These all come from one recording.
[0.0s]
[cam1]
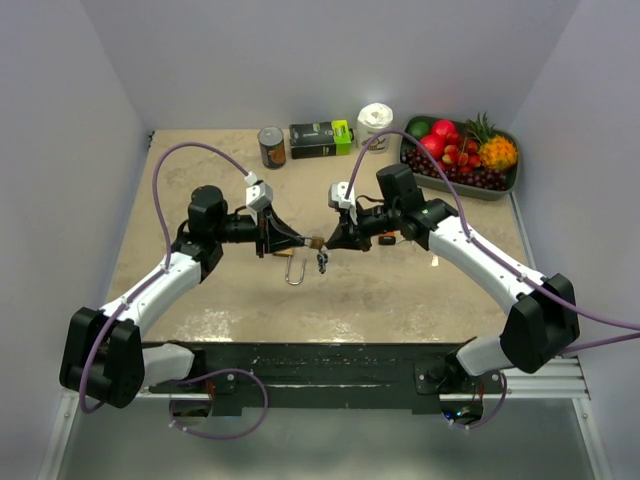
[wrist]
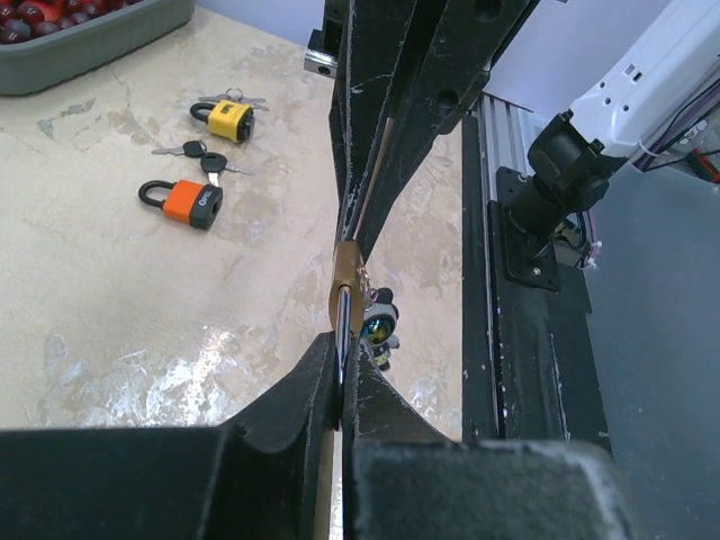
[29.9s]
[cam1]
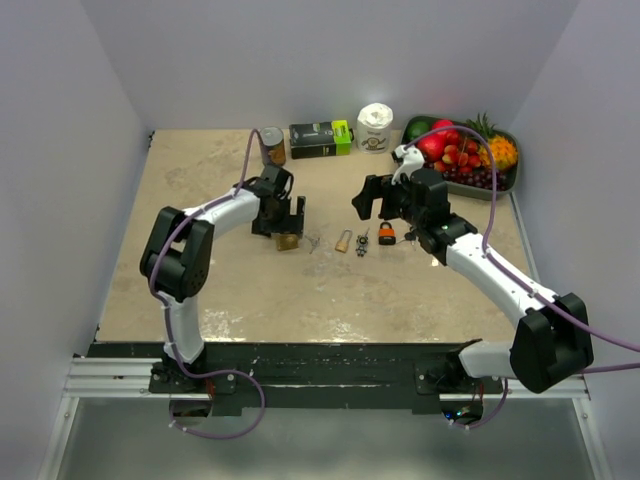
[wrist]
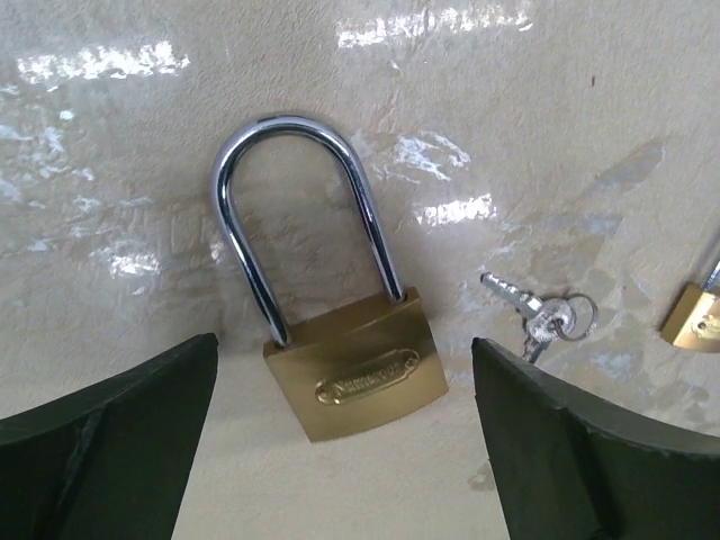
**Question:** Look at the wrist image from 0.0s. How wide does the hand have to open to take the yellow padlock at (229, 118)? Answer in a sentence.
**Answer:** I'd put it at 1.7 inches.

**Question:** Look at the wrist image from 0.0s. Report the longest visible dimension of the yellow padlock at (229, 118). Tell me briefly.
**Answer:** around 2.7 inches

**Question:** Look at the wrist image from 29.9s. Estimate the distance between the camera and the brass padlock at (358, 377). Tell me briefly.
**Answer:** 6.0 inches or so.

